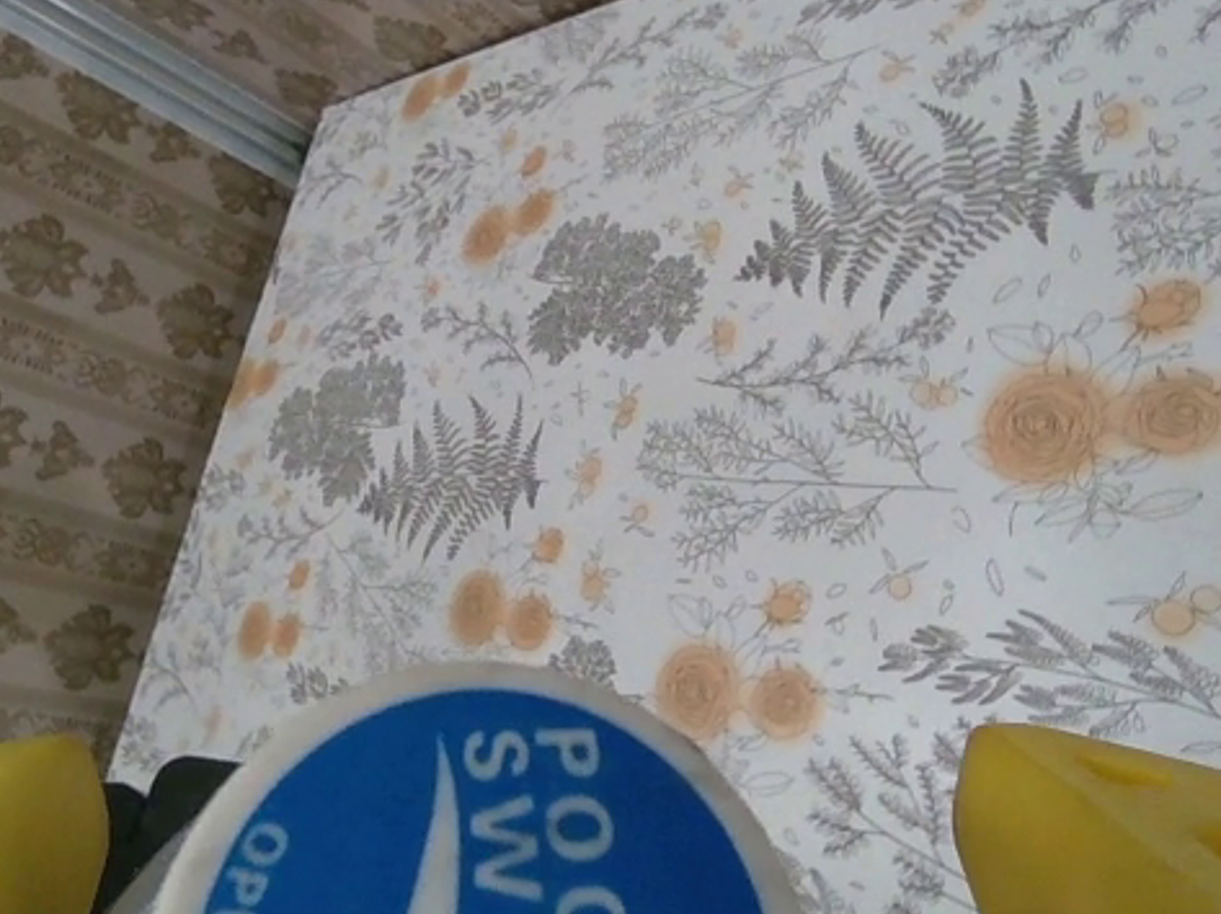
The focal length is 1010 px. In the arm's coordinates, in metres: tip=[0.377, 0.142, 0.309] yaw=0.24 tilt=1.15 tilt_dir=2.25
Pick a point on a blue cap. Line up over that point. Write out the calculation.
Blue cap: pixel (489, 876)
Going straight down, the gripper lands at: (531, 781)
Error right in the picture ≈ 0.012 m, after correcting for the viewing angle (in raw pixels, the point is left of the landing spot)
Error up in the picture ≈ -0.010 m
Picture right, in the arm's axes = (cos(yaw), sin(yaw)) = (cos(0.24), sin(0.24)) = (0.971, 0.238)
Picture up, in the arm's axes = (-sin(yaw), cos(yaw)) = (-0.238, 0.971)
Move = error right × picture right + error up × picture up = 0.012 × (0.971, 0.238) + (-0.010) × (-0.238, 0.971) = (0.014, -0.007) m
New position = tip + move = (0.377, 0.142) + (0.014, -0.007) = (0.391, 0.135) m
Distance to move = √(0.014² + (-0.007)²) = 0.016 m
Lined up to begin with (within 0.02 m)? 0.016 < 0.02, so yes
